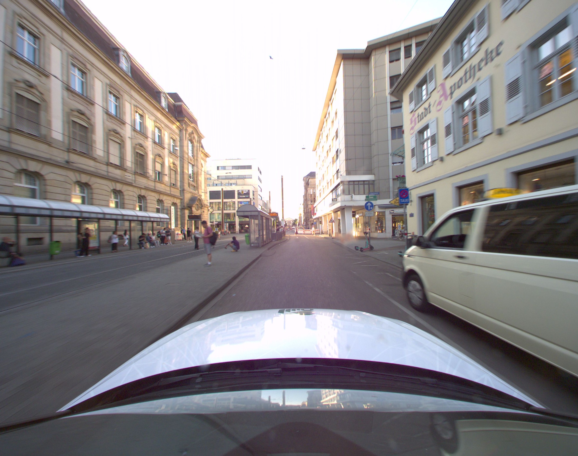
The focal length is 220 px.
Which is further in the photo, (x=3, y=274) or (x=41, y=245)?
(x=41, y=245)

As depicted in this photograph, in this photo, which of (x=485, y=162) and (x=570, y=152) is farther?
(x=485, y=162)

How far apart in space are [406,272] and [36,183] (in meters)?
22.6

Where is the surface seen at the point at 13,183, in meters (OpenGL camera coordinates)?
(-16.90, 2.59, -13.07)

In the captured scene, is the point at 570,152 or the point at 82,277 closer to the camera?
the point at 570,152

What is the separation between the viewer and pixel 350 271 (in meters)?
7.47

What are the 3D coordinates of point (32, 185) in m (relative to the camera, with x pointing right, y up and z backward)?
(-17.41, 2.73, -14.48)

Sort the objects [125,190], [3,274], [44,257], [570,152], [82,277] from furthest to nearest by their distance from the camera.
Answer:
1. [125,190]
2. [44,257]
3. [3,274]
4. [82,277]
5. [570,152]

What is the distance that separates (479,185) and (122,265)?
15281 mm

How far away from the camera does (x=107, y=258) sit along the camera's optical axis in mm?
11900

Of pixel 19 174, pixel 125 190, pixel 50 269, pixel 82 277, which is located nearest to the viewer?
pixel 82 277

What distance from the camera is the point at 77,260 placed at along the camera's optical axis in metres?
10.5

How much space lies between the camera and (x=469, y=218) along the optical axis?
9.75 feet

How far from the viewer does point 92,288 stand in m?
5.08

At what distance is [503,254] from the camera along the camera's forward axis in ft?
7.85

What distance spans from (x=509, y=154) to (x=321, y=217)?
159 feet

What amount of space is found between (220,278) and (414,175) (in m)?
12.1

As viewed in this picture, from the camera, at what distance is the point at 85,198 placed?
18.2 meters

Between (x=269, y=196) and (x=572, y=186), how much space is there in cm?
6335

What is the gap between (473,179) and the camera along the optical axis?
8577 mm

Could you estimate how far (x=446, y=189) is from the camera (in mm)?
10138

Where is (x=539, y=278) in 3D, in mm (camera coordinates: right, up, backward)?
(2301, -479, -2020)

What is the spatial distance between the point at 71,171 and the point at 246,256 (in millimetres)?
16802
